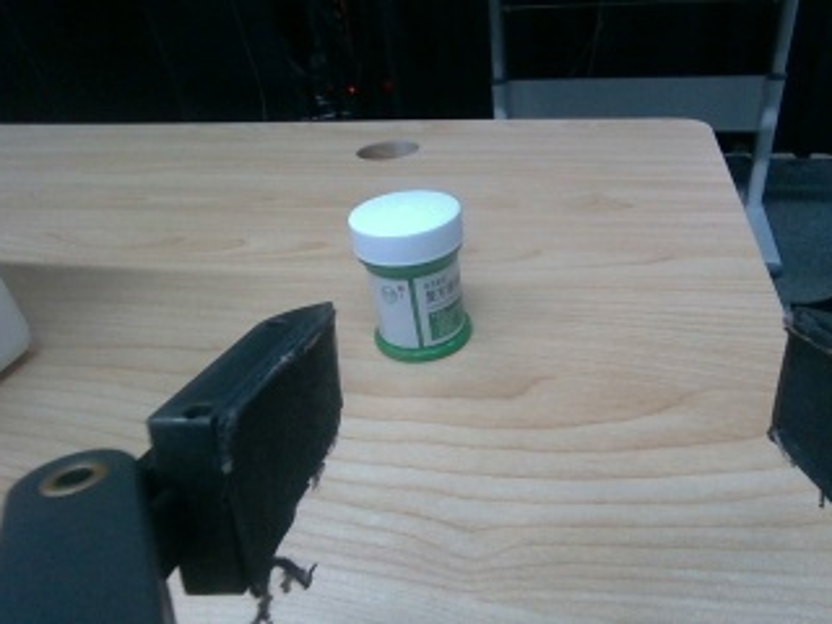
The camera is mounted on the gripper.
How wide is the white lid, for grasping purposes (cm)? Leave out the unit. 3.8
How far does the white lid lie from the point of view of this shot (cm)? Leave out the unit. 19.4
